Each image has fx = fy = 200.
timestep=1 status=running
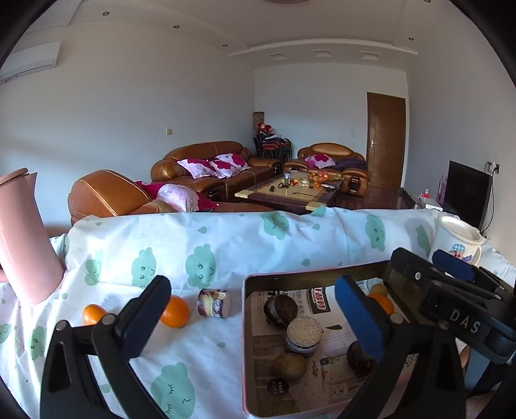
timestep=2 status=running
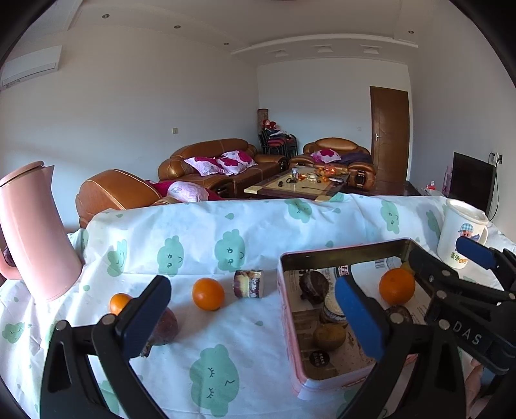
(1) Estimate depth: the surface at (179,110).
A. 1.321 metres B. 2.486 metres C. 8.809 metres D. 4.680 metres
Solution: B. 2.486 metres
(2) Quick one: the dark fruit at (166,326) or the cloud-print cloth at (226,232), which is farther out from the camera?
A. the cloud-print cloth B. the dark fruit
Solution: A. the cloud-print cloth
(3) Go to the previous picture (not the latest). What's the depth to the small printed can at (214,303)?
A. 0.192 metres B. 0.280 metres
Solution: A. 0.192 metres
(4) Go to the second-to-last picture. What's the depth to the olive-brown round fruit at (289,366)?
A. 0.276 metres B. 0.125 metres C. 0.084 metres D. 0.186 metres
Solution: B. 0.125 metres
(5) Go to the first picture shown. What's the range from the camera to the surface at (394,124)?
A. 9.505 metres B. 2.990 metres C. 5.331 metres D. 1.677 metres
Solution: B. 2.990 metres
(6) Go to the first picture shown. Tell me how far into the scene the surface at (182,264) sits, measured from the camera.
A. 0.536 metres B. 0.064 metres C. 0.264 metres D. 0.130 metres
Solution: C. 0.264 metres
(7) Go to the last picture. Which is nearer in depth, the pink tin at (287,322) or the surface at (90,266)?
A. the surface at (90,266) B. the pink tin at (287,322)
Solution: B. the pink tin at (287,322)
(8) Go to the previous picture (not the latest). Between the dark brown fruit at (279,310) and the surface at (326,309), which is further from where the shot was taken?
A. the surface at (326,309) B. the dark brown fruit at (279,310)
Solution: A. the surface at (326,309)
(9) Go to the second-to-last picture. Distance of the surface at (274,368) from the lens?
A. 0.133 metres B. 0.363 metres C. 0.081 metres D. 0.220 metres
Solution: A. 0.133 metres
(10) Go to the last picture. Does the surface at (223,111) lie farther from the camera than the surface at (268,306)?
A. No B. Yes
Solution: B. Yes
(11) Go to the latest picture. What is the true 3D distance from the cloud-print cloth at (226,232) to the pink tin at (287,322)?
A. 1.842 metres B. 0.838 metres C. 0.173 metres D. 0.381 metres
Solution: C. 0.173 metres
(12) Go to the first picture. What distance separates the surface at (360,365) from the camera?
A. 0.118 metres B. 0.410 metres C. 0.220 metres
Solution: A. 0.118 metres
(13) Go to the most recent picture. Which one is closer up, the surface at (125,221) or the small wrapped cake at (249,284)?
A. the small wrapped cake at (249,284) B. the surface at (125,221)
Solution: A. the small wrapped cake at (249,284)
